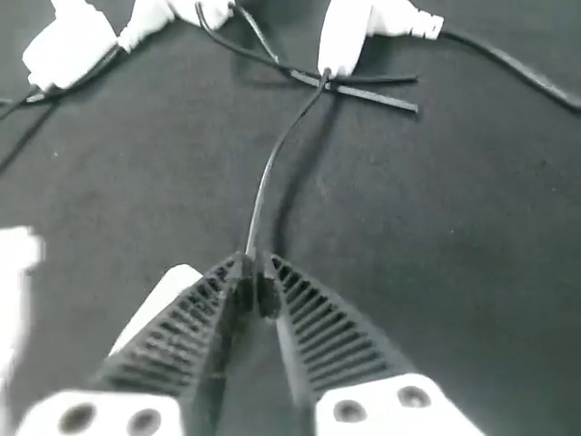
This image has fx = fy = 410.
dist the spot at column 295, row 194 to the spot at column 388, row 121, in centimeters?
6.0 cm or so.

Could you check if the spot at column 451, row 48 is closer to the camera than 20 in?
Yes

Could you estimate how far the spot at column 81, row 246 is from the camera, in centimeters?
It's about 20.1 cm away.

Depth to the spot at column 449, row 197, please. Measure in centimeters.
18.3 cm.

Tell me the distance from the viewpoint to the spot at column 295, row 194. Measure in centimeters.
I'd estimate 19.5 cm.

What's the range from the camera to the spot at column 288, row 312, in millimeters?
The spot at column 288, row 312 sits about 102 mm away.

